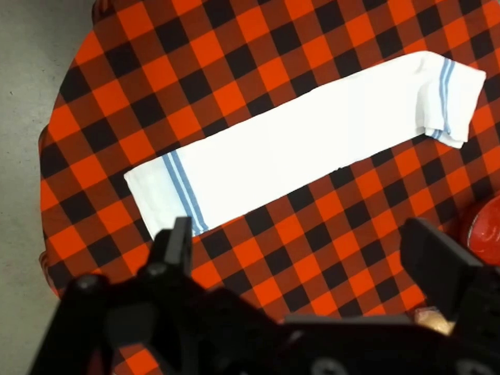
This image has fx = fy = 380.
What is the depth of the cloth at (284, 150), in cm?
64.5
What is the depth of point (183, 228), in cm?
14.5
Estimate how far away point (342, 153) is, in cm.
63.9
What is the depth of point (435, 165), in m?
0.677
